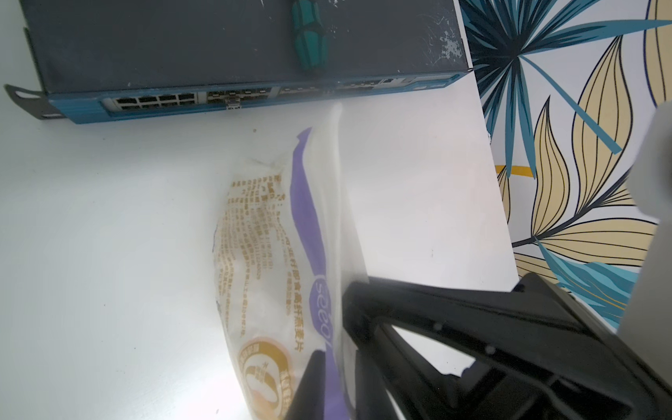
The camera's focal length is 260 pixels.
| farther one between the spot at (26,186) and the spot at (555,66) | the spot at (555,66) |
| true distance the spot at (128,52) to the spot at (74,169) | 9.8 cm |
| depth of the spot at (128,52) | 19.9 cm |
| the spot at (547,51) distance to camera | 39.2 cm |
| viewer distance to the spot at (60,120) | 21.3 cm |
